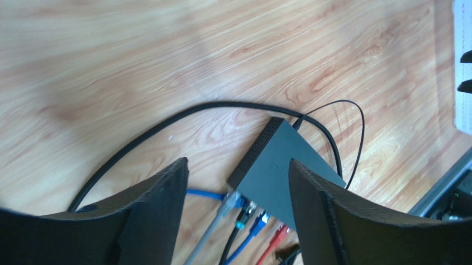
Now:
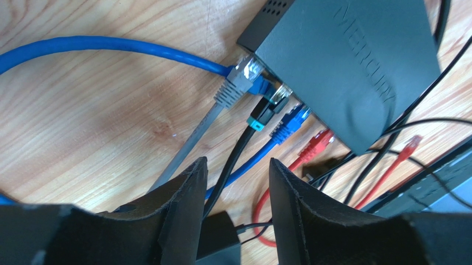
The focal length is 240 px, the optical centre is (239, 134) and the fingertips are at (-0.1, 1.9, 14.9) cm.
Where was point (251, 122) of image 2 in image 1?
[237, 223]
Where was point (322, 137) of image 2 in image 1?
[282, 229]
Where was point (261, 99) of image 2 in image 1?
[241, 210]
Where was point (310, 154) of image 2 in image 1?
[276, 241]
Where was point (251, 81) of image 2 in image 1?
[235, 201]
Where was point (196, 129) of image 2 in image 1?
[206, 231]
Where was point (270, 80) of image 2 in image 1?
[245, 199]
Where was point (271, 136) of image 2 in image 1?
[249, 231]
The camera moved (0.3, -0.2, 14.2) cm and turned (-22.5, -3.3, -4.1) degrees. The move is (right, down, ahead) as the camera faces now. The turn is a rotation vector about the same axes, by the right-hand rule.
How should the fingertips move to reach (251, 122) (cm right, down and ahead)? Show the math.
Same point in image 1: (237, 223)
Lens distortion: small
Corrected for the turn = (237, 223) rotated by (22.5, 3.3, 4.1) degrees = (248, 125)
Shift in x = 248 − 251 = -3 px, too small to triangulate
Depth by eye ≈ 15.9 cm
Right of the camera = (x − centre x) × depth ÷ focal length = (251 − 239) × 15.9 ÷ 240 = 0.8 cm
Down from the camera = (y − centre y) × depth ÷ focal length = (122 − 134) × 15.9 ÷ 240 = -0.8 cm
Offset = (right, down, depth) − fingertips = (0.8, -0.8, 15.9) − (-0.1, 1.9, 14.9) = (0.9, -2.7, 1.0) cm
Between the fingers? no
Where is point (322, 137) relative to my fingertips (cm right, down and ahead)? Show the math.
Same point in image 1: (282, 229)
Lens distortion: small
Corrected for the turn = (282, 229) rotated by (22.5, 3.3, 4.1) degrees = (290, 134)
Shift in x = 290 − 322 = -32 px
Pixels from centre = 290 − 239 = 51 px
Depth = (focal length × move right − pixels from centre × move ahead) ÷ shift = (240 × 0.3 − 51 × 14.2) ÷ (-32) = (72 − 724.2) ÷ (-32) = -652.2 ÷ (-32) = 20.4 cm
Right of the camera = (x − centre x) × depth ÷ focal length = (322 − 239) × 20.4 ÷ 240 = 7.1 cm
Down from the camera = (y − centre y) × depth ÷ focal length = (137 − 134) × 20.4 ÷ 240 = 0.3 cm
Offset = (right, down, depth) − fingertips = (7.1, 0.3, 20.4) − (-0.1, 1.9, 14.9) = (7.2, -1.6, 5.5) cm
Between the fingers? no
